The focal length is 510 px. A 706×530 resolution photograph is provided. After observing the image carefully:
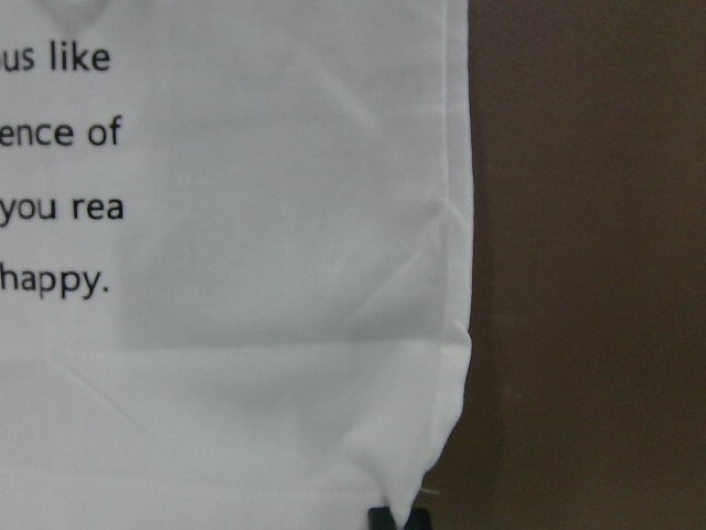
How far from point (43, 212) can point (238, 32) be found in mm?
82

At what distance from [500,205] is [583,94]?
0.132 ft

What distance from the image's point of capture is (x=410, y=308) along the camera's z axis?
155 mm

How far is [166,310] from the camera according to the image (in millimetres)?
159

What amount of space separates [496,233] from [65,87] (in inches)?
5.45

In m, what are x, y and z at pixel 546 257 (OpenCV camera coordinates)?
(0.058, -0.002, 0.154)

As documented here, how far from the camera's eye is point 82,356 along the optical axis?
16.1 centimetres

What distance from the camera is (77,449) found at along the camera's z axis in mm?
164

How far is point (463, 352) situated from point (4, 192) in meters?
0.15

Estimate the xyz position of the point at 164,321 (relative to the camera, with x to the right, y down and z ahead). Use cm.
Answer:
(-5.9, 1.8, 15.9)

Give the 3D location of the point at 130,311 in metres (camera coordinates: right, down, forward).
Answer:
(-0.070, 0.015, 0.160)

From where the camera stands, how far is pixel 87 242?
159 millimetres

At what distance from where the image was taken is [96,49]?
154mm

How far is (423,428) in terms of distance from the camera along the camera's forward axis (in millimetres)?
155

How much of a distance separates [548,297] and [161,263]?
0.12 metres

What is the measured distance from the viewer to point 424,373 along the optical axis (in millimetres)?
155

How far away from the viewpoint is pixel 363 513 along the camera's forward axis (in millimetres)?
160

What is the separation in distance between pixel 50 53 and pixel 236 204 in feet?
0.24
